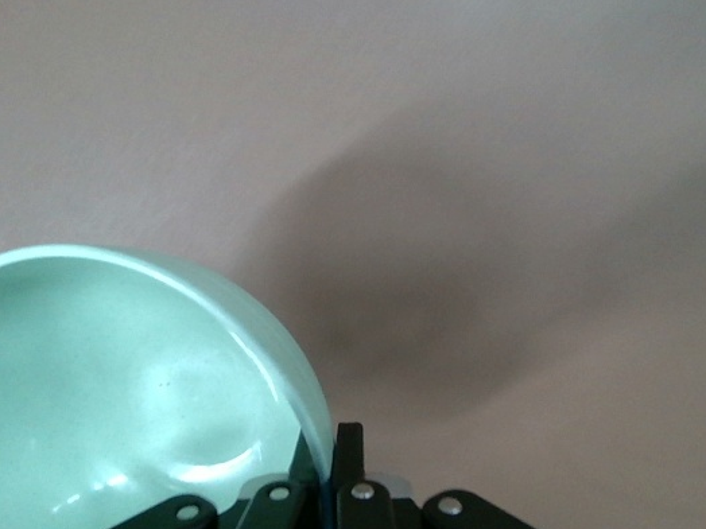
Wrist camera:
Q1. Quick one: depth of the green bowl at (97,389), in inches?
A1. Roughly 7 in

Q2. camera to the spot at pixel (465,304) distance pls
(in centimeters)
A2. Roughly 25 cm

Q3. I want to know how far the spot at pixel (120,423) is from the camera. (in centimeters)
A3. Roughly 18 cm

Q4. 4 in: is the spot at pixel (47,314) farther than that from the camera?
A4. Yes

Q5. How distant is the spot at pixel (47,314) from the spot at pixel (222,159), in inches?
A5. Roughly 5 in

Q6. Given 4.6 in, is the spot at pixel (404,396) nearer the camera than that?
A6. No

